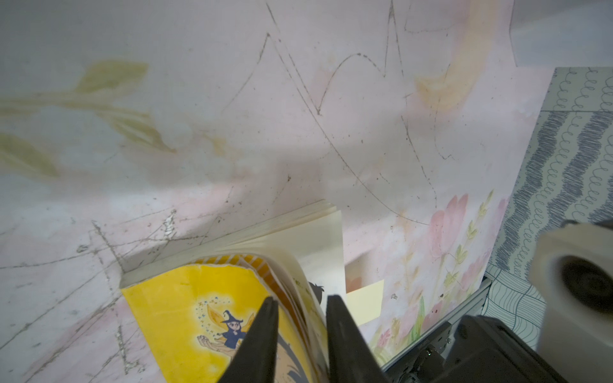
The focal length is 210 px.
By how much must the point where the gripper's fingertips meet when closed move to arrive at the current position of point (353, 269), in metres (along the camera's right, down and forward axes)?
(0.054, 0.032, 0.134)

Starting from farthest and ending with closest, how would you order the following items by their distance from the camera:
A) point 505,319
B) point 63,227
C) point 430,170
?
point 505,319, point 430,170, point 63,227

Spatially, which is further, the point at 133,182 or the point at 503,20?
the point at 503,20

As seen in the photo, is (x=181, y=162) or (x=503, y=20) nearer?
(x=181, y=162)

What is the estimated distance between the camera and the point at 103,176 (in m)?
0.104

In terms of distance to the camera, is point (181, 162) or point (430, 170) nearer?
point (181, 162)

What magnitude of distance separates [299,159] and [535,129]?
58.4cm

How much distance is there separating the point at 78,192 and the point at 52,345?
8.0 centimetres

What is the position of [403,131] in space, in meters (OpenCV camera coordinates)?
(0.097, -0.051, 0.208)

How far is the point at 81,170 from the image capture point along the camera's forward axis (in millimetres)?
99

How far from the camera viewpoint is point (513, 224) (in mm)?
496

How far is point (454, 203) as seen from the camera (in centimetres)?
31.0

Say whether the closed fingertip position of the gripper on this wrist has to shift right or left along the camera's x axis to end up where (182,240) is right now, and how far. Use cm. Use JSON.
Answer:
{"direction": "left", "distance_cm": 7.4}

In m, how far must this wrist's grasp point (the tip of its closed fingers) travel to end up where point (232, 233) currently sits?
0.073

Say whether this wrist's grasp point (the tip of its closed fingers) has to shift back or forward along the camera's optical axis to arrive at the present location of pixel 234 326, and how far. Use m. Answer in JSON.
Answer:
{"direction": "forward", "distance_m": 0.039}

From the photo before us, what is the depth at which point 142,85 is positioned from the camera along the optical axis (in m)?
0.102

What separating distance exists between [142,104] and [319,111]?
10.3 cm

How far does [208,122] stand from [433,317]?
475 mm

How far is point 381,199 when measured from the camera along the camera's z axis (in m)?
0.220

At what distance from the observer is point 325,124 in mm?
161

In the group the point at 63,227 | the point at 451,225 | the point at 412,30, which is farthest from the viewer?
the point at 451,225

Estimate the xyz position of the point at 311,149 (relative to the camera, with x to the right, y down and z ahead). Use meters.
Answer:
(0.006, -0.026, 0.160)

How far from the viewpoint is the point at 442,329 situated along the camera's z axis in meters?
0.417

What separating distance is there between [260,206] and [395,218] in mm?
164

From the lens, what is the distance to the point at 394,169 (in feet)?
0.713

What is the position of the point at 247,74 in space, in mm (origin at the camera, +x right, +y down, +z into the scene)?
(-32, -61, 124)

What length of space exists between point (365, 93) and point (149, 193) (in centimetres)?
16.2
